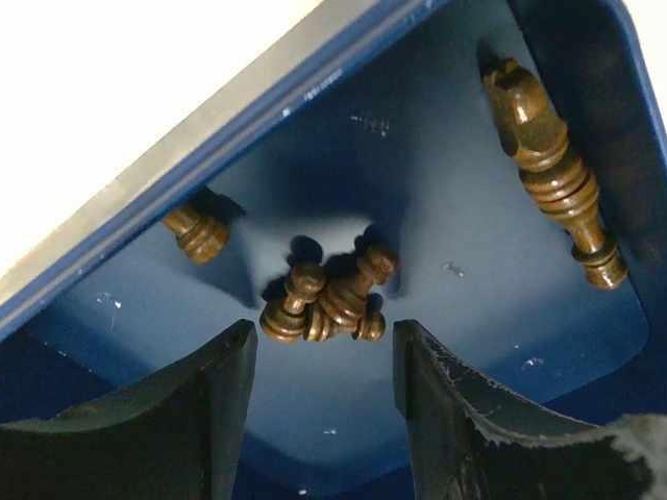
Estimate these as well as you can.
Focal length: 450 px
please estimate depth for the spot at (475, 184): ~134 mm.
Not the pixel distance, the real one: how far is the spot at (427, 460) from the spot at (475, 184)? ~80 mm.
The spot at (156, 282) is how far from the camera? ~151 mm.
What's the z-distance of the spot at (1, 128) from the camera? ~123 mm.
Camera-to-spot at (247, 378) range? ~129 mm.
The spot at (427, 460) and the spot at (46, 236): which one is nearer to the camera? The spot at (427, 460).
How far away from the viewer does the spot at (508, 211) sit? ~139 mm.
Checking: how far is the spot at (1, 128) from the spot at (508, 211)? ~146 mm.
